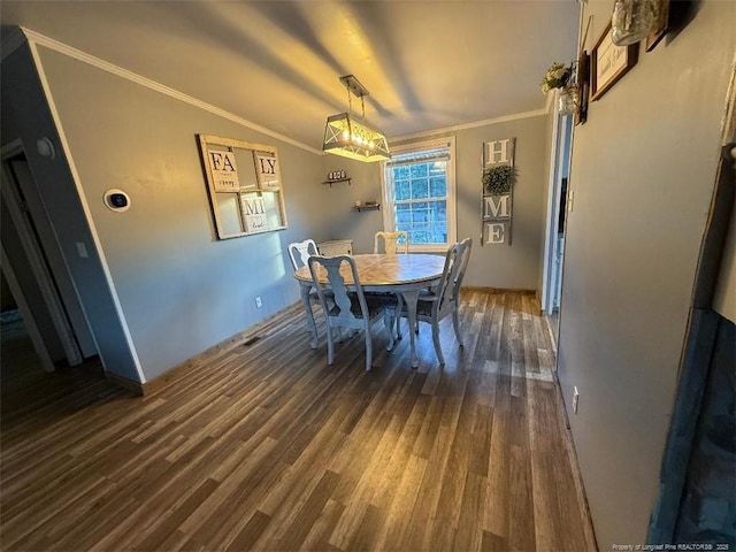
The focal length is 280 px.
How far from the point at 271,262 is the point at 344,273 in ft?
4.97

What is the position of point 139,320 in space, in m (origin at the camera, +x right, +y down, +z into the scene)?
(-1.78, 0.34, 2.22)

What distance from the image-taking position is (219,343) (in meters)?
2.86

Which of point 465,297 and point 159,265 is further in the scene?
point 465,297

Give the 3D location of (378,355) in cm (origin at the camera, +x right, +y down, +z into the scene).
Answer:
(10, 70, 251)

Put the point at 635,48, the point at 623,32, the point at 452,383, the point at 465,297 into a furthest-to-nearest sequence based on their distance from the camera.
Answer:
the point at 465,297, the point at 452,383, the point at 635,48, the point at 623,32

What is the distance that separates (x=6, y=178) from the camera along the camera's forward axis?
7.82 feet

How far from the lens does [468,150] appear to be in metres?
3.62

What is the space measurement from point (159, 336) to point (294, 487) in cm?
175

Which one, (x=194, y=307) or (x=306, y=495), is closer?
(x=306, y=495)

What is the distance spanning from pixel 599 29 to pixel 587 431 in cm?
165

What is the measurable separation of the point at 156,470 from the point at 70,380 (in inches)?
70.4

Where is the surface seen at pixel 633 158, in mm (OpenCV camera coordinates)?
(741, -329, 796)

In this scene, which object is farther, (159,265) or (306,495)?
(159,265)

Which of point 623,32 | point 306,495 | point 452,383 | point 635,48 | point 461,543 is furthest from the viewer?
point 452,383

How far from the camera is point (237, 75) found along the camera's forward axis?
90.6 inches

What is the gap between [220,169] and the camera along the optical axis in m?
2.83

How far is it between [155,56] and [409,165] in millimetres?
2921

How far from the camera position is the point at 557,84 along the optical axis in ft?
5.18

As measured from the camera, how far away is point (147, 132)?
2271 mm

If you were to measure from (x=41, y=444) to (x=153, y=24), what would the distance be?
2.67m

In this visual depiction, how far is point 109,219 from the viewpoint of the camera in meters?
2.04

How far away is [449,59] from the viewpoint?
2.09 metres
